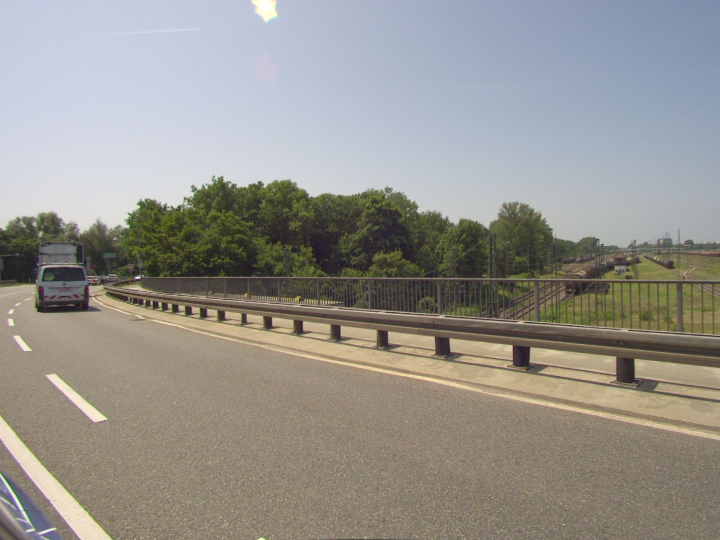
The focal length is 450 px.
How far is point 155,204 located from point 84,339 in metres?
71.3

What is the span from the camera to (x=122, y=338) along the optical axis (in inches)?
428

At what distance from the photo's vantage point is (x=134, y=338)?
1099 centimetres

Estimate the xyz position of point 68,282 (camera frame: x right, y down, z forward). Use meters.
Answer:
(-13.01, 0.53, 20.20)

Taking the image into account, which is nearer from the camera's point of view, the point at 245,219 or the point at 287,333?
the point at 287,333

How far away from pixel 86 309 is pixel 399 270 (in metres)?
46.9

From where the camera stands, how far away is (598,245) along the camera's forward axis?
63.2m

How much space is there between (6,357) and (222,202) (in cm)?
7007

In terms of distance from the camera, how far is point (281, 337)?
9959 mm

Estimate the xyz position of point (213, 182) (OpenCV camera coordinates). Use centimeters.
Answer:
(-2465, -1437, 7561)

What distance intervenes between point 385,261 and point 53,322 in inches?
1887

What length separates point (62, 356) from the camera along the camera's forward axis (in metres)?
8.51

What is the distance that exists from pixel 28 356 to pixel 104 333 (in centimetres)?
340

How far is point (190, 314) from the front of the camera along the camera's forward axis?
14991mm

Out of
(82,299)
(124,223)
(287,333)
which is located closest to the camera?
(287,333)

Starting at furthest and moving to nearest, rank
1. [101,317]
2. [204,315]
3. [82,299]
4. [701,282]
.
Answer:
[82,299] → [101,317] → [204,315] → [701,282]

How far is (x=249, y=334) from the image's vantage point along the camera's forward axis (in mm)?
10585

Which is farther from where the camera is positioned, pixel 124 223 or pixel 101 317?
pixel 124 223

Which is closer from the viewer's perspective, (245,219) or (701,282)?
(701,282)

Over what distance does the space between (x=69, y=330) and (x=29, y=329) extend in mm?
1421

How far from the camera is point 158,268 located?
54774 millimetres

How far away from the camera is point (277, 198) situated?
3007 inches

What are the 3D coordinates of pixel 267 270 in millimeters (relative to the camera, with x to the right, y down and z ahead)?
(-12864, 61, 62529)
